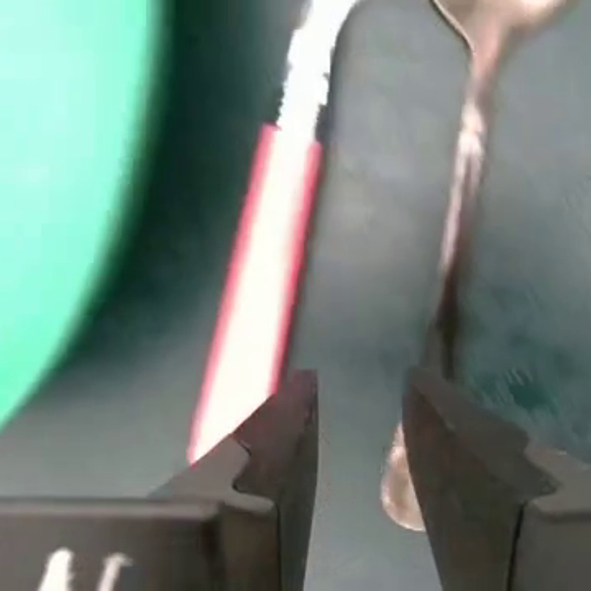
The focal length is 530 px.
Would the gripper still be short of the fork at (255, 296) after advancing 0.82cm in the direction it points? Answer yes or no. yes
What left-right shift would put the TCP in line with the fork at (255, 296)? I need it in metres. left 0.022m
